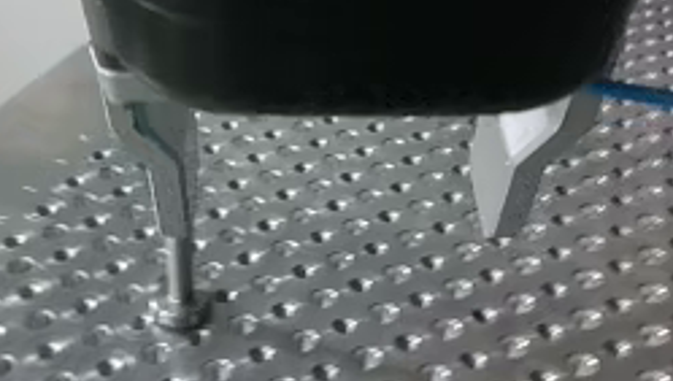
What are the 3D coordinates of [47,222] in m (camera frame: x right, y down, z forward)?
(-0.105, 0.012, 0.293)

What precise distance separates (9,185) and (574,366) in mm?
213

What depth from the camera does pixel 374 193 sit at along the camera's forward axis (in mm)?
322

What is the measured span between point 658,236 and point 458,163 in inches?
3.08

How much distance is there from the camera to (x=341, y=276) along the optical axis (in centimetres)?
27.9

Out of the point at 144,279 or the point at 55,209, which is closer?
the point at 144,279

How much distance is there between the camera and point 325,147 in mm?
345

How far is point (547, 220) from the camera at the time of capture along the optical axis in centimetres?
31.2

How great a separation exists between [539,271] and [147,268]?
134 millimetres

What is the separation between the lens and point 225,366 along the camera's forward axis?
0.245 meters

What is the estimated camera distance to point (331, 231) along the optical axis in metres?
0.299

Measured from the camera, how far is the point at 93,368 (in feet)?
0.787

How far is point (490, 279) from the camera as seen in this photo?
0.287 m

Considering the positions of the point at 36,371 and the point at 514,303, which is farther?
the point at 514,303

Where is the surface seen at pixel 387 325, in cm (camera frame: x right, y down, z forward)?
(1.6, 4.2, 26.2)

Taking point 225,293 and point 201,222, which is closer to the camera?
point 225,293

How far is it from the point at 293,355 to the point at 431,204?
3.73 inches

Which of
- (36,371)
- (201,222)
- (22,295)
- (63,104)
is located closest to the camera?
(36,371)

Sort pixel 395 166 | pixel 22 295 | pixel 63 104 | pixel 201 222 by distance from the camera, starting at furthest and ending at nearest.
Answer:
pixel 63 104, pixel 395 166, pixel 201 222, pixel 22 295

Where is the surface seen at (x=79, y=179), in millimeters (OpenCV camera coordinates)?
(-101, -4, 319)

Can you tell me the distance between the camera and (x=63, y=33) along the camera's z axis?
1.437 m

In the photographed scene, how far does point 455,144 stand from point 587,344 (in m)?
0.115

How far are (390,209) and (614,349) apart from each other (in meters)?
0.091
